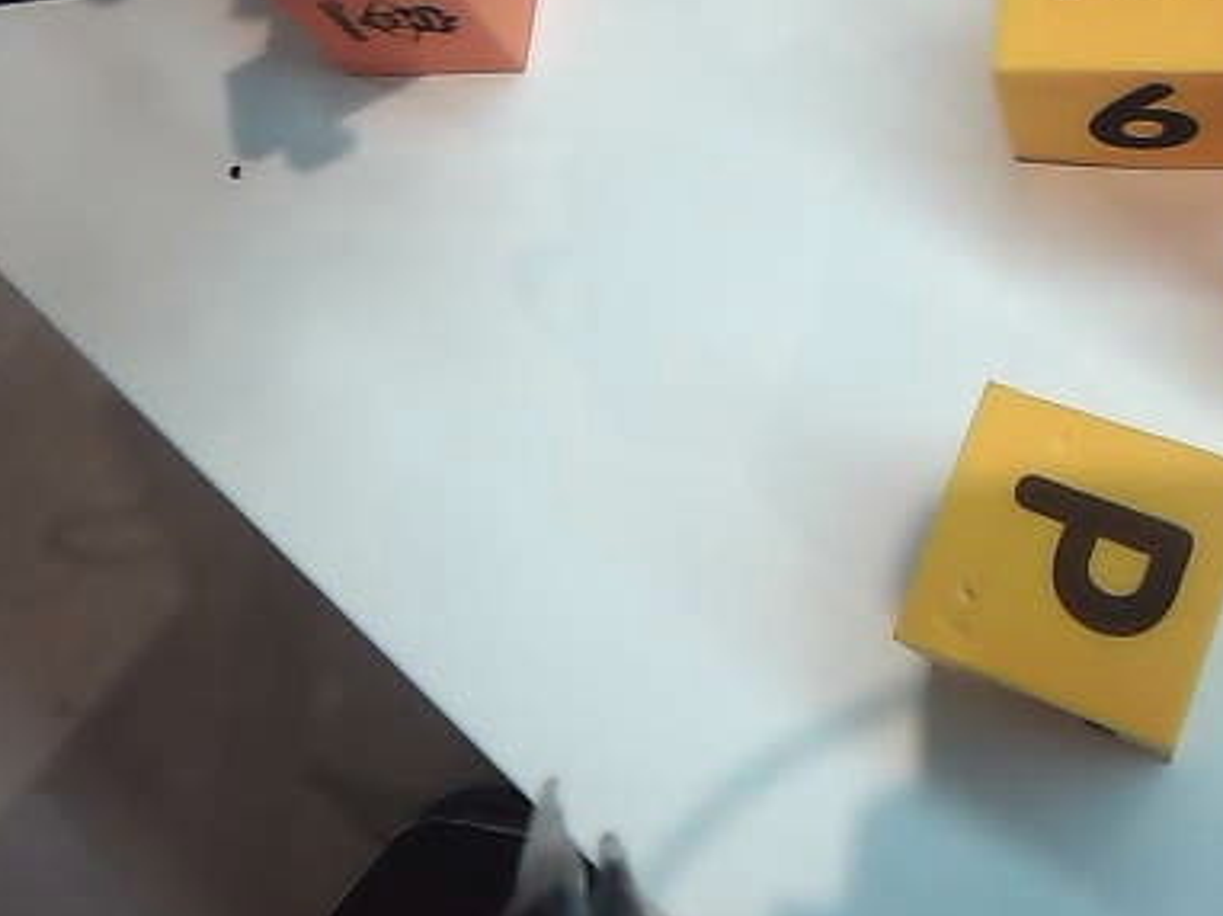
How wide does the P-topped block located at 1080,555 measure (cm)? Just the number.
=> 5
